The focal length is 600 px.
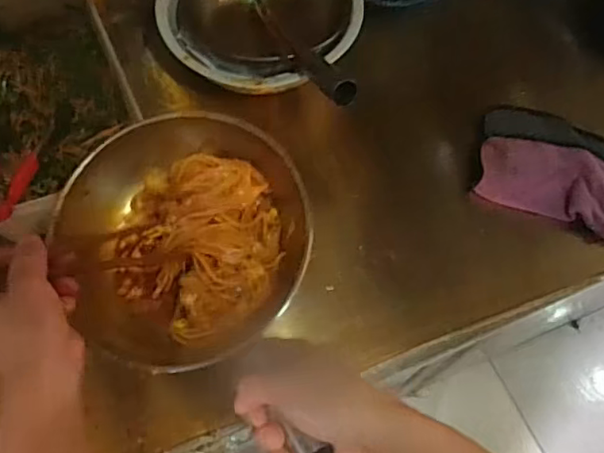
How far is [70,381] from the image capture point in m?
0.38

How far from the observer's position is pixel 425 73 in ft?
3.38

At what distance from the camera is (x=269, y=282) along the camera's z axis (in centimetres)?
49.7

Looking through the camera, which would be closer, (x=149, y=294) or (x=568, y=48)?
(x=149, y=294)

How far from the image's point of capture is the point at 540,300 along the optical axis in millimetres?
708

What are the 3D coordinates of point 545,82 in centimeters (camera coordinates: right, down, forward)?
(41.7, -24.8, 106.4)

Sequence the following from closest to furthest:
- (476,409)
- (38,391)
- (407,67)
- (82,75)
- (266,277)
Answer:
(38,391), (266,277), (82,75), (407,67), (476,409)

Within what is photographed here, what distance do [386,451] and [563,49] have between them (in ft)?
2.90

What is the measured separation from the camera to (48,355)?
1.227ft

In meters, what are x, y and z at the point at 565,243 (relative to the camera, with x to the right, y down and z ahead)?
(0.316, 0.021, 0.743)

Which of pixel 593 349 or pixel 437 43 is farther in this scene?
pixel 593 349

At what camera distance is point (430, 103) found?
1.05 m

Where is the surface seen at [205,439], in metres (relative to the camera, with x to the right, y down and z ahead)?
(-0.102, 0.226, 0.619)

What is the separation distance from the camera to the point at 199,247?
0.49m

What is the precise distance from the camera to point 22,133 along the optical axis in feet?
2.46

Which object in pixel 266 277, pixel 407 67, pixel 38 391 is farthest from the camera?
pixel 407 67

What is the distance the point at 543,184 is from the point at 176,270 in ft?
1.62

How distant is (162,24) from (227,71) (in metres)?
0.10

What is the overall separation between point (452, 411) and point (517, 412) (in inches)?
6.37

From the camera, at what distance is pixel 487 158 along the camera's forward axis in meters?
0.79

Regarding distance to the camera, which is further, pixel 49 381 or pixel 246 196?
pixel 246 196

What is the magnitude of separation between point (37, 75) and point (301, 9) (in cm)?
36.9

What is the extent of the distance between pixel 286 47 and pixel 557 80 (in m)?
0.55
